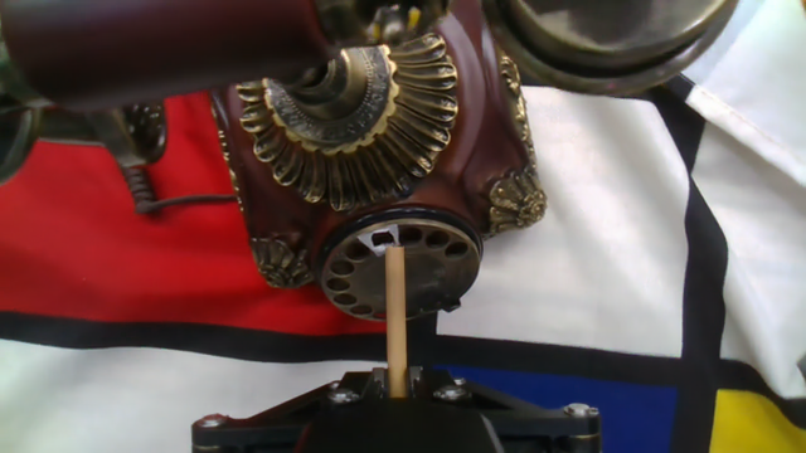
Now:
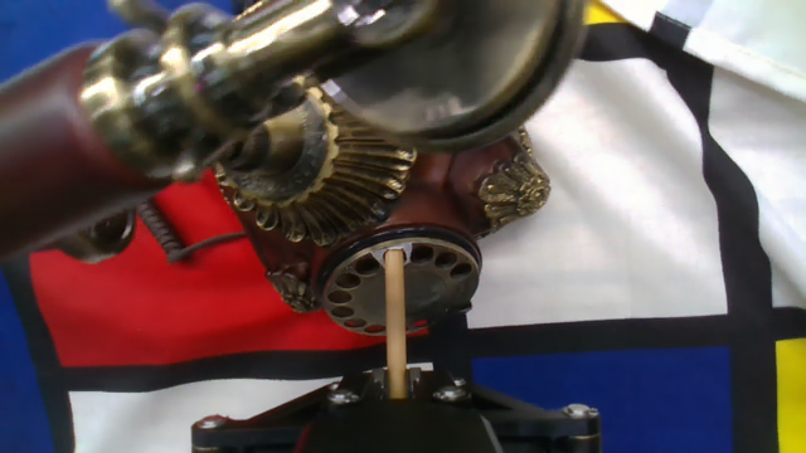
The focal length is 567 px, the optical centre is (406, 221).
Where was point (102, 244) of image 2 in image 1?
[140, 147]
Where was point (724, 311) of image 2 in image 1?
[678, 354]
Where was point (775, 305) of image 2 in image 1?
[722, 355]
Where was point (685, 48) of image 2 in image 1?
[687, 101]
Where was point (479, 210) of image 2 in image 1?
[482, 212]
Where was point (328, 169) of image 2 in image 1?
[381, 125]
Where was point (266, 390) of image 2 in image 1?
[211, 367]
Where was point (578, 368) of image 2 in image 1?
[535, 387]
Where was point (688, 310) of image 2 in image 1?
[645, 345]
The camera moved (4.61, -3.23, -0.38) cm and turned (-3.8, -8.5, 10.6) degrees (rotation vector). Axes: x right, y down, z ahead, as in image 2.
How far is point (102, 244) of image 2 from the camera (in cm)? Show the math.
Same point in image 1: (140, 147)
Lens distortion: small
With the camera's turn undone = (140, 147) rotated by (3.8, 8.5, -10.6) degrees = (223, 154)
Disparity in x = 223 - 102 = 121 px
Pixels from centre = 223 - 406 = -183 px
Depth = (focal length · move right - pixels from centre · move ahead) / disparity = (567 · 4.61 - (-183) · (-0.38)) / 121 = (2613.87 - 69.54) / 121 = 2544.33 / 121 = 21.0 cm
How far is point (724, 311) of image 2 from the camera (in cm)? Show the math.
Same point in image 1: (678, 354)
Lens distortion: small
With the camera's turn undone = (678, 354) rotated by (3.8, 8.5, -10.6) degrees = (805, 261)
Disparity in x = 805 - 724 = 81 px
Pixels from centre = 805 - 406 = 399 px
Depth = (focal length · move right - pixels from centre · move ahead) / disparity = (567 · 4.61 - 399 · (-0.38)) / 81 = (2613.87 - (-151.62)) / 81 = 2765.49 / 81 = 34.1 cm
